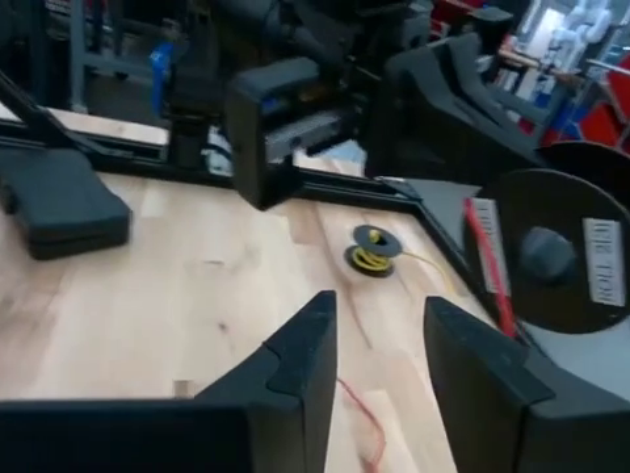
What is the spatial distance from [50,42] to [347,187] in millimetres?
2161

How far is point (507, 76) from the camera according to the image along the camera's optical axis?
3.572 metres

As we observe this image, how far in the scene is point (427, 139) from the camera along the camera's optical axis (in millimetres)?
189

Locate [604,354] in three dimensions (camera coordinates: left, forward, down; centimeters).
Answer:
(-134.3, 186.6, 54.5)

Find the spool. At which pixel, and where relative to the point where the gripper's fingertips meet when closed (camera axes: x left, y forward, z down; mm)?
[578, 256], offset (-73, 33, -12)

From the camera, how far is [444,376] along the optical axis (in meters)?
0.087

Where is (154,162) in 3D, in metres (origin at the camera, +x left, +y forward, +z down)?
(0.212, 0.578, -0.098)

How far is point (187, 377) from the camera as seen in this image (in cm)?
33.6

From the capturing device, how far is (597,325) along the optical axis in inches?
5.68

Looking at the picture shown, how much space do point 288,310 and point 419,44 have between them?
0.959 ft

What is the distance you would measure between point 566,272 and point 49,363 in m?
0.340

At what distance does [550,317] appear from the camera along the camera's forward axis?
0.157 metres

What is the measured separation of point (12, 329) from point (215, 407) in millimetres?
376

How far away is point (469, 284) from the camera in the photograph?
55.6 centimetres

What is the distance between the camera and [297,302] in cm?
44.3

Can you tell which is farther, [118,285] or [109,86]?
[109,86]

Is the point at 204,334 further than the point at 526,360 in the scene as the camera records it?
Yes

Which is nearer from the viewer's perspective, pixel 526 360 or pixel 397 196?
pixel 526 360
